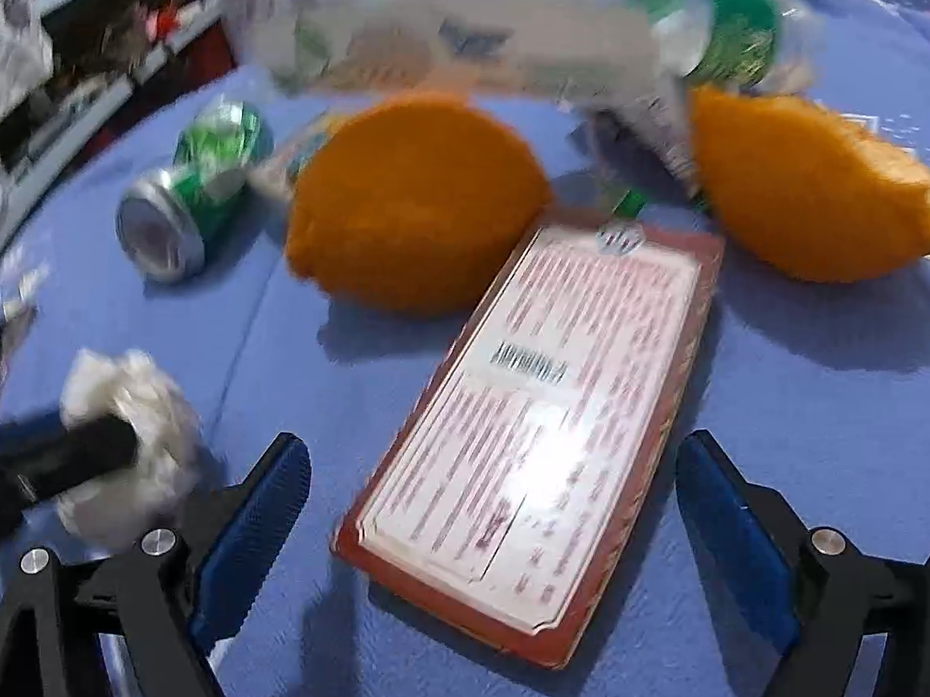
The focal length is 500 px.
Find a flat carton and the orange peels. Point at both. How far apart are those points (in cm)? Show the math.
Flat carton: at (534, 423), depth ≈ 11.4 cm
Orange peels: at (413, 198), depth ≈ 14.6 cm
Offset in the image plane ≈ 6.9 cm
Depth offset = 14.6 − 11.4 = 3.2 cm
Straight-line distance = √(offset in the image plane² + depth offset²) = √(6.9² + 3.2²) = 7.6 cm
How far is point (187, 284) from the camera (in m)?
0.227
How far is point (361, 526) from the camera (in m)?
0.106
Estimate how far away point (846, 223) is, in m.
0.112
